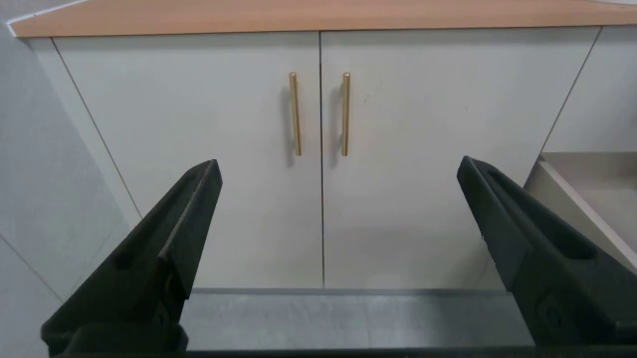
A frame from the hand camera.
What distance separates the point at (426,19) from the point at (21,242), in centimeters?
65.5 centimeters
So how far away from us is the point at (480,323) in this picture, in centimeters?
85.3 centimeters
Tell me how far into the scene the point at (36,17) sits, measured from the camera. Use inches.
18.2 inches
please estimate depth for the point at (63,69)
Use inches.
19.0 inches
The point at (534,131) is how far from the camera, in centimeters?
53.6 centimeters
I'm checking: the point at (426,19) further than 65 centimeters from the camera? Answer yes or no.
No
